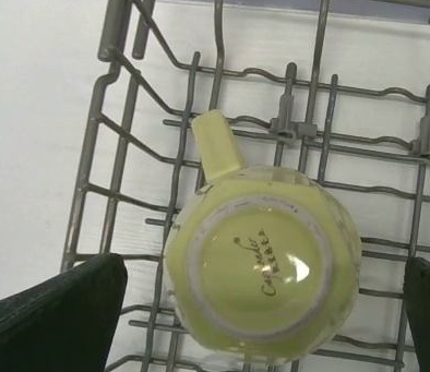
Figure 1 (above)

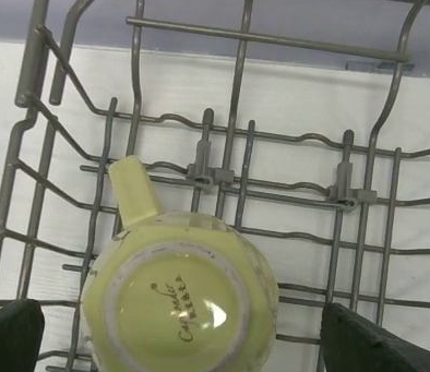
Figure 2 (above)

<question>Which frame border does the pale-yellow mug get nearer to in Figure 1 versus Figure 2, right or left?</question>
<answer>right</answer>
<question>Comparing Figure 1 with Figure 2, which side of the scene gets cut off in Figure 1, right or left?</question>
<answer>right</answer>
